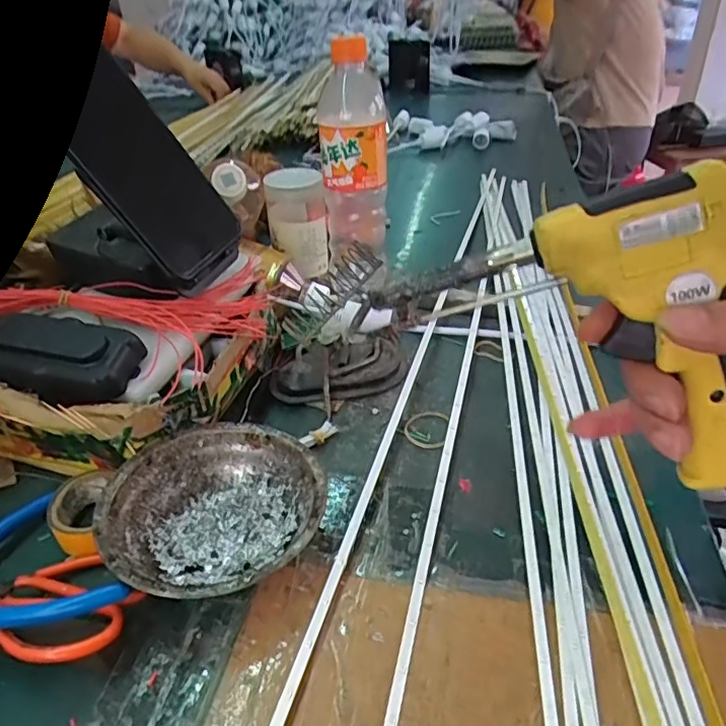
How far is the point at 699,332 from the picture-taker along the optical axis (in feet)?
0.790

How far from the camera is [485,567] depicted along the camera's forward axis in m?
0.337

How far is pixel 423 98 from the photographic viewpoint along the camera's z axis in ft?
5.119

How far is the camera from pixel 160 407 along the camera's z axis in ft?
1.207

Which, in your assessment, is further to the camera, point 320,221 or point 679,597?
point 320,221

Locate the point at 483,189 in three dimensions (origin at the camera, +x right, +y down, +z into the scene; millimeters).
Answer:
(178, -258, 857)

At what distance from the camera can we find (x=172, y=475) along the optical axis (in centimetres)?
37.8

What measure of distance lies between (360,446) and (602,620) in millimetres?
190

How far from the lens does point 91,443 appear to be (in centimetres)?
37.5

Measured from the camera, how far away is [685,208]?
240mm

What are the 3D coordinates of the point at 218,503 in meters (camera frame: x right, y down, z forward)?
(-0.093, 0.091, 0.373)

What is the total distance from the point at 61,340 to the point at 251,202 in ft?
0.859

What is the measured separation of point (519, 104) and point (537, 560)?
1.547m

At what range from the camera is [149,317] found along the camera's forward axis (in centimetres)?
41.9

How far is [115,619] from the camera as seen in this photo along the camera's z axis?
0.299 meters

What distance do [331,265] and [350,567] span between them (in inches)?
13.61

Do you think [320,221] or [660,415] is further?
[320,221]

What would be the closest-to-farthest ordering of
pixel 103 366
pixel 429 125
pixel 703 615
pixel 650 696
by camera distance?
pixel 650 696 → pixel 703 615 → pixel 103 366 → pixel 429 125

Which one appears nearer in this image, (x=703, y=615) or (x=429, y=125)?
(x=703, y=615)

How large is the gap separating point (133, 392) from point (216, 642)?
0.543 ft

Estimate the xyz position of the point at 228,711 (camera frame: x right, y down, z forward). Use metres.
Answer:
(-0.064, 0.165, 0.273)

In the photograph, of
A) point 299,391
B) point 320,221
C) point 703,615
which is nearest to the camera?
point 703,615

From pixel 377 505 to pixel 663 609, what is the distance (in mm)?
169
